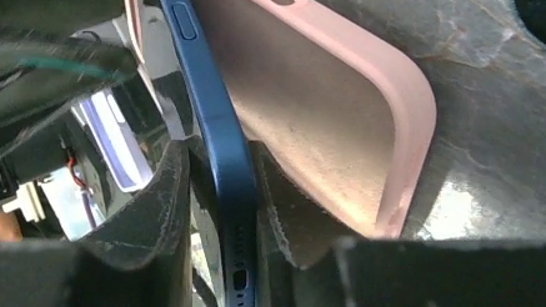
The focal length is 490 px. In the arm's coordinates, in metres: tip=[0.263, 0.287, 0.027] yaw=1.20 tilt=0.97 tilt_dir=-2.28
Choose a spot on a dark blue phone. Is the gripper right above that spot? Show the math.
Dark blue phone: at (213, 134)
Spot straight below the gripper: (282, 124)
Error right in the image ≈ 0.024 m (measured in the arm's xy plane; from this camera angle, the point appears left of the landing spot)
Error up in the image ≈ 0.033 m (measured in the arm's xy plane; from this camera angle, the point appears below the landing spot)
Image right, in the arm's axes = (cos(yaw), sin(yaw)) = (cos(1.20), sin(1.20)) = (0.362, 0.932)
Image up, in the arm's axes = (-sin(yaw), cos(yaw)) = (-0.932, 0.362)
Move = error right × image right + error up × image up = 0.024 × (0.362, 0.932) + 0.033 × (-0.932, 0.362) = (-0.022, 0.034) m
Target = tip + move = (0.263, 0.287) + (-0.022, 0.034) = (0.241, 0.321) m
Distance to move = √((-0.022)² + 0.034²) = 0.040 m
Lined up (within 0.02 m)? 0.040 ≥ 0.02, so no
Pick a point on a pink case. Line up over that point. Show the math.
Pink case: at (336, 84)
Spot straight below the gripper: (282, 124)
Error right in the image ≈ 0.023 m
Error up in the image ≈ 0.029 m
Image right, in the arm's axes = (cos(yaw), sin(yaw)) = (cos(1.20), sin(1.20)) = (0.362, 0.932)
Image up, in the arm's axes = (-sin(yaw), cos(yaw)) = (-0.932, 0.362)
Move = error right × image right + error up × image up = 0.023 × (0.362, 0.932) + 0.029 × (-0.932, 0.362) = (-0.019, 0.032) m
Target = tip + move = (0.263, 0.287) + (-0.019, 0.032) = (0.244, 0.319) m
Distance to move = √((-0.019)² + 0.032²) = 0.037 m
Lined up already (within 0.02 m)? 0.037 ≥ 0.02, so no
